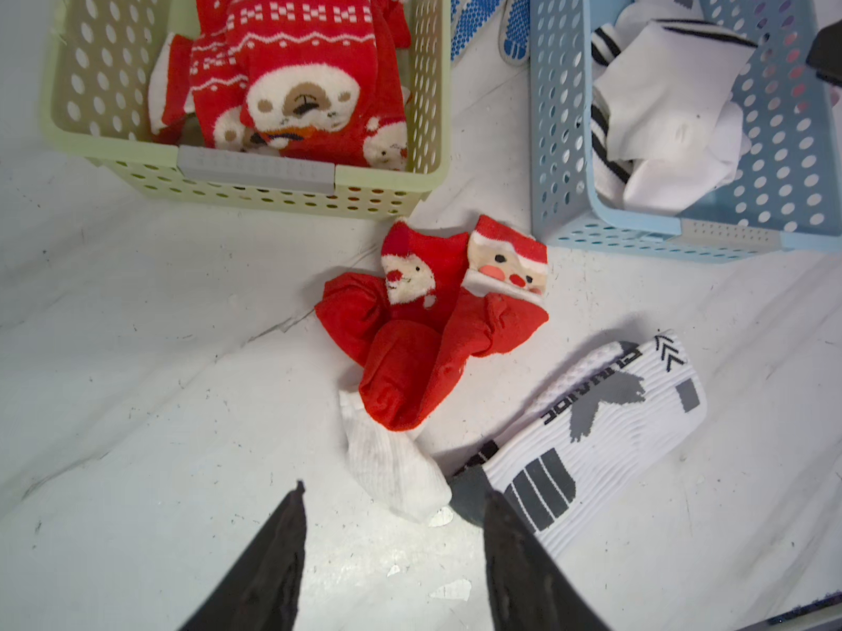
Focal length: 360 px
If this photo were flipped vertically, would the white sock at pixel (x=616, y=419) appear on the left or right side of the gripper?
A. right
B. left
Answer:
A
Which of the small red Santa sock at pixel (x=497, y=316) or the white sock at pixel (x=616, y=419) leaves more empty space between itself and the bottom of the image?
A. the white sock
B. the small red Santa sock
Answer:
B
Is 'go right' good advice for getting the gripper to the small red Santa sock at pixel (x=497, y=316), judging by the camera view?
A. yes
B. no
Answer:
A
